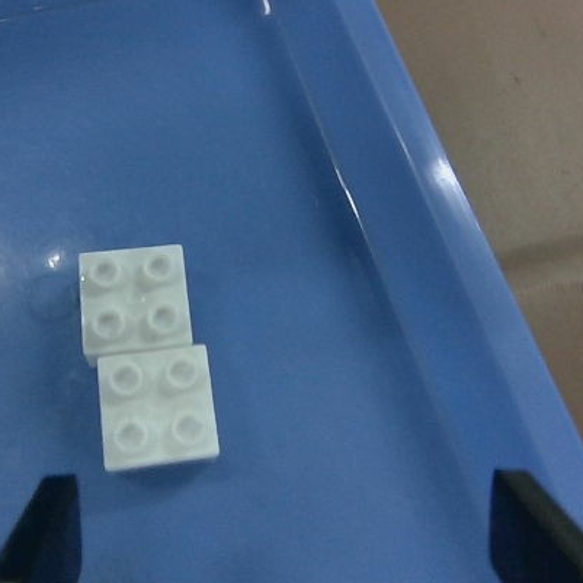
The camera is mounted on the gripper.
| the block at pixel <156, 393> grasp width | 3.1 cm |
